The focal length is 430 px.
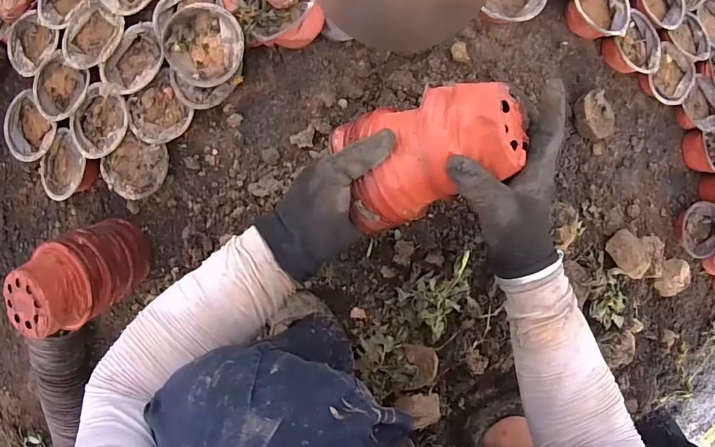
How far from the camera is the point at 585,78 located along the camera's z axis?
1.824ft

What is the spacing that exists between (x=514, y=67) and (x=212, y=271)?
0.48 meters

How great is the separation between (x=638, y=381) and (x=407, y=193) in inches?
22.17

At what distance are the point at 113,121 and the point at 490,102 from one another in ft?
1.62

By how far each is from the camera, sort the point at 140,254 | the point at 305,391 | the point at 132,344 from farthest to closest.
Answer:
the point at 140,254, the point at 132,344, the point at 305,391

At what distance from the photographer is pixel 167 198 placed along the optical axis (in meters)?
0.57

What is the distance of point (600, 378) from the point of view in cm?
31.0

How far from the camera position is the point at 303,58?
54.3 centimetres

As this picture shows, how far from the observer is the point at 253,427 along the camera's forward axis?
19.2 cm

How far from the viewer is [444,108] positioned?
1.039ft

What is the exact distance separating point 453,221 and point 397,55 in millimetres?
230

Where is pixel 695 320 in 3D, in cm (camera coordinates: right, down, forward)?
(66.3, 20.9, 65.4)

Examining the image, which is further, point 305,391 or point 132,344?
point 132,344

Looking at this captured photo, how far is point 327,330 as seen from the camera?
355mm

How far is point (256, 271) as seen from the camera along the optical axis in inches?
12.80

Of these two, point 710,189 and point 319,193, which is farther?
point 710,189

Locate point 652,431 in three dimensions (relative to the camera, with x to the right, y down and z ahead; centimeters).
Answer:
(34.0, 26.1, 38.5)

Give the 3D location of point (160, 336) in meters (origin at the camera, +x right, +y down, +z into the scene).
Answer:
(-0.150, 0.085, 0.294)

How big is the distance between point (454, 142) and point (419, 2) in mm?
292

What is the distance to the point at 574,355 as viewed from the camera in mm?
319

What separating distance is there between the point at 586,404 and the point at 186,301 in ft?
1.10

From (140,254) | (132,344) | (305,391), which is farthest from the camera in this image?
(140,254)

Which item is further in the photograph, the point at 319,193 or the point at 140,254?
the point at 140,254
